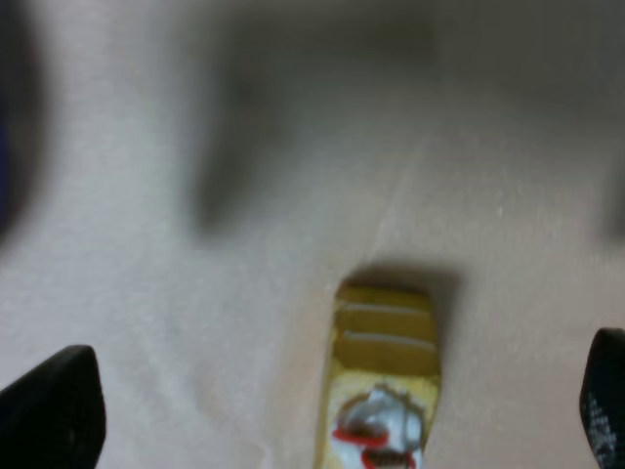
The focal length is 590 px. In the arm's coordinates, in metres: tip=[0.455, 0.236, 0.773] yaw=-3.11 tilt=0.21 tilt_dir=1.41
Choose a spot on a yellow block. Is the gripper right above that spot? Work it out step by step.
Yellow block: at (384, 343)
Going straight down, the gripper lands at: (334, 323)
Offset right in the picture ≈ 0.011 m
Offset up in the picture ≈ -0.005 m
Picture right, in the arm's axes = (cos(yaw), sin(yaw)) = (cos(-3.11), sin(-3.11)) = (-1.000, -0.032)
Picture up, in the arm's axes = (-sin(yaw), cos(yaw)) = (0.032, -1.000)
Move = offset right · picture right + offset up · picture up = 0.011 · (-1.000, -0.032) + (-0.005) · (0.032, -1.000) = (-0.011, 0.005) m
Goal = tip + move = (0.455, 0.236) + (-0.011, 0.005) = (0.444, 0.241) m
Length of the move = √((-0.011)² + 0.005²) = 0.012 m
Lined up (within 0.02 m)? 0.012 < 0.02, so yes
